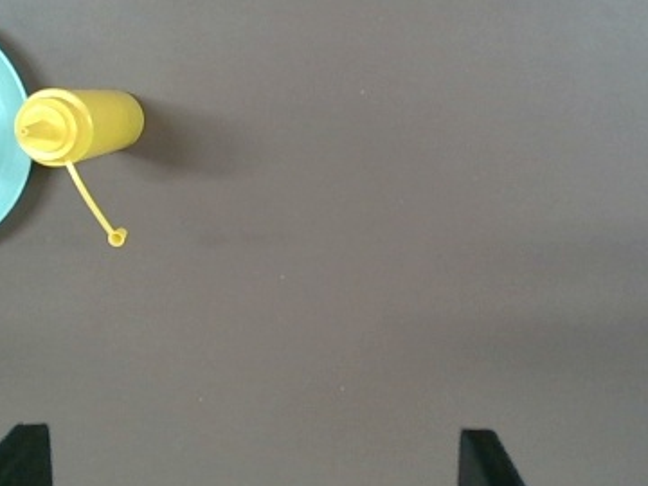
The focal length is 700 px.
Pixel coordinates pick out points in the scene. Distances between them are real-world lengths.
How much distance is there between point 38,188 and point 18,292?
0.091 meters

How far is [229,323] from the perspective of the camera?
0.589 metres

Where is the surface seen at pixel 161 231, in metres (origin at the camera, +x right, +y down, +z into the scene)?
(-0.134, -0.010, 0.570)

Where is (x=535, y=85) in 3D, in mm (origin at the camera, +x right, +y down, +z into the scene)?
(168, -125, 549)

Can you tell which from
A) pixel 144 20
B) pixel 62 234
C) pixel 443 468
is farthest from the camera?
pixel 443 468

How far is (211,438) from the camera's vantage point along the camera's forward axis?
0.612 metres

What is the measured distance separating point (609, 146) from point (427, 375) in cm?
24.0

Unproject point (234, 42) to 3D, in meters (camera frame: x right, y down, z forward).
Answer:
(-0.070, -0.158, 0.536)

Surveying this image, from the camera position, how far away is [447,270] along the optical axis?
0.582m

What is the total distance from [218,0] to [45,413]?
0.378 m

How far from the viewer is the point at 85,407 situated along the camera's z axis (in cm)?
60.5

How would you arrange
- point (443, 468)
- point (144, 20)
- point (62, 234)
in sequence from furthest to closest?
point (443, 468) → point (62, 234) → point (144, 20)

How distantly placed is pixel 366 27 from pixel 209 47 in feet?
0.407

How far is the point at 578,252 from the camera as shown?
0.580 metres

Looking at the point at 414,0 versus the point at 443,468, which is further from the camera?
the point at 443,468

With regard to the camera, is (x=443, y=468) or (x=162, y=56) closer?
(x=162, y=56)

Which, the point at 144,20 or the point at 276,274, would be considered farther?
the point at 276,274

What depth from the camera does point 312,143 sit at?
0.556m

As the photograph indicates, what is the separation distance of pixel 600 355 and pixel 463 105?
0.243 metres

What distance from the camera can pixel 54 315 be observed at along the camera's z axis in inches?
23.07

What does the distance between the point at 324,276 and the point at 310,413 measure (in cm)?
12.1

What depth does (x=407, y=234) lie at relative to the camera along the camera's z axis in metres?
0.574

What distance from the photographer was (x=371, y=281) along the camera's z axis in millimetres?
583
